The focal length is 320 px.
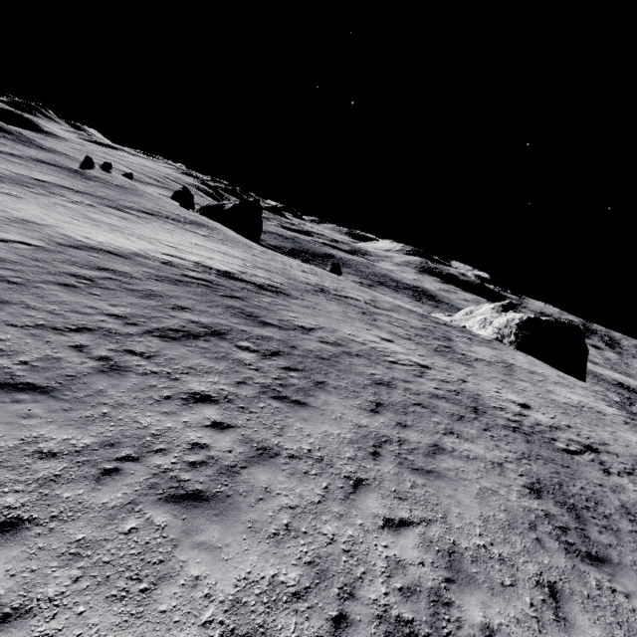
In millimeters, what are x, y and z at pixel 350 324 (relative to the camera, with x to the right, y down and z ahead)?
(1992, 398, 19609)

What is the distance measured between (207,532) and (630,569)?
995 centimetres

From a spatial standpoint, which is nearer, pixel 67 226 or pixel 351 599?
pixel 351 599

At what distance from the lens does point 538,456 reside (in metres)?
11.7

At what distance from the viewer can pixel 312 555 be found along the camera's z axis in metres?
5.10

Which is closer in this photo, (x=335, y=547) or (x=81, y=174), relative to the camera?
(x=335, y=547)

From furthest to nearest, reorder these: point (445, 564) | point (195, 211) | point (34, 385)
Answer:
point (195, 211) > point (34, 385) > point (445, 564)

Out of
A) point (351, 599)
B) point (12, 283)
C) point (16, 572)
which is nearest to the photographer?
point (16, 572)

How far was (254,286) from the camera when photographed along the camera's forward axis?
19.9 m

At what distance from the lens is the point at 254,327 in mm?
13383

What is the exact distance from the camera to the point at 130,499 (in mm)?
4906

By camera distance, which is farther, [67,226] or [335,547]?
[67,226]

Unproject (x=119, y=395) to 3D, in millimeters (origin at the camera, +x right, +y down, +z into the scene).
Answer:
(-4291, 1667, 6883)

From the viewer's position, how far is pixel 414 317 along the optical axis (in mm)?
30094

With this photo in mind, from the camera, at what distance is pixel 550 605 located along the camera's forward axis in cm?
585

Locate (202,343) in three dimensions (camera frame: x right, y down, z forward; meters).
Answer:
(-3.79, 0.83, 10.42)

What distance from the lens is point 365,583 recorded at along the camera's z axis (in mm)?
4988

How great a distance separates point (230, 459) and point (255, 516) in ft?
4.24

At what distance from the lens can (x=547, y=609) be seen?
18.9 feet

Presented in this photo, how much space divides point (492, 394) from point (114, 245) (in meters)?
21.6

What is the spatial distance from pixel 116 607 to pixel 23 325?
286 inches

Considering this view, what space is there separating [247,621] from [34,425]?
4.69 m

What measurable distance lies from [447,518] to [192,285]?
13913 millimetres
